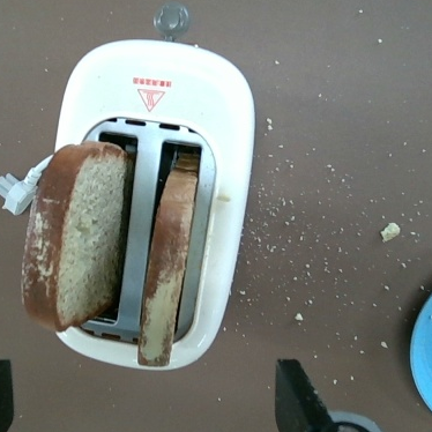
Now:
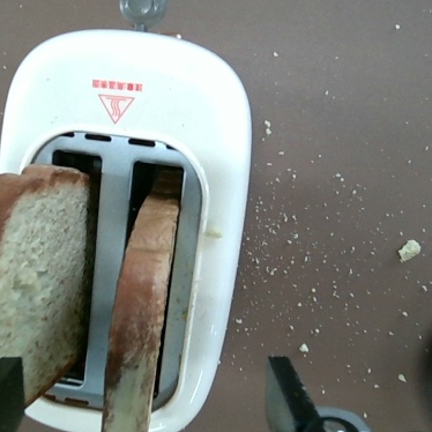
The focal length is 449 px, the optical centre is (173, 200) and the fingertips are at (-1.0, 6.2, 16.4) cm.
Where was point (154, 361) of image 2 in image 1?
[181, 280]
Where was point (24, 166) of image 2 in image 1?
[80, 142]
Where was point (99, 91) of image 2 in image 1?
[138, 87]
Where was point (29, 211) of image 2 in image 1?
[90, 171]
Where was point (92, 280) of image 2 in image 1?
[127, 237]
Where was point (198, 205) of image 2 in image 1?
[212, 176]
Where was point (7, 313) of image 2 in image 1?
[73, 244]
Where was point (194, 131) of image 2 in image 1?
[210, 118]
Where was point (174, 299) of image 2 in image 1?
[192, 250]
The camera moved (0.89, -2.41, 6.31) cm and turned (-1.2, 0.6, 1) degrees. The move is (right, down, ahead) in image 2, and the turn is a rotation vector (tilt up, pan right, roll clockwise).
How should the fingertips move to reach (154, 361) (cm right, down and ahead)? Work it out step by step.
Match in image 1: (181, 280)
Lens distortion: small
Without the rotation = (181, 280) rotated by (1.2, -0.6, -1) degrees = (178, 270)
Disparity in y = 270 - 361 = -91 px
Pixels from centre = 270 - 200 = 70 px
Depth = (focal length * move down - pixels from centre * move ahead) / disparity = (449 * (-2.41) - 70 * 6.31) / (-91) = (-1082.09 - 441.7) / (-91) = -1523.79 / (-91) = 16.7 cm
Right of the camera = (x - centre x) * depth / focal length = (154 - 173) * 16.7 / 449 = -0.7 cm
Down from the camera = (y - centre y) * depth / focal length = (361 - 200) * 16.7 / 449 = 6.0 cm
From the fingertips = (right, down, depth) - fingertips = (-0.7, 6.0, 16.7) - (-1.0, 6.2, 16.4) = (0.3, -0.2, 0.3) cm
Would the fingertips close on that exact spot? yes
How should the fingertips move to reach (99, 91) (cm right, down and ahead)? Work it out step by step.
Match in image 1: (138, 87)
Lens distortion: small
Without the rotation = (138, 87) rotated by (1.2, -0.6, -1) degrees = (131, 78)
Disparity in x = 131 - 99 = 32 px
Pixels from centre = 131 - 173 = -42 px
Depth = (focal length * move right - pixels from centre * move ahead) / disparity = (449 * 0.89 - (-42) * 6.31) / 32 = (399.61 - (-265.02)) / 32 = 664.63 / 32 = 20.8 cm
Right of the camera = (x - centre x) * depth / focal length = (99 - 173) * 20.8 / 449 = -3.4 cm
Down from the camera = (y - centre y) * depth / focal length = (91 - 200) * 20.8 / 449 = -5.0 cm
From the fingertips = (right, down, depth) - fingertips = (-3.4, -5.0, 20.8) - (-1.0, 6.2, 16.4) = (-2.4, -11.2, 4.4) cm
Would the fingertips close on that exact spot? no
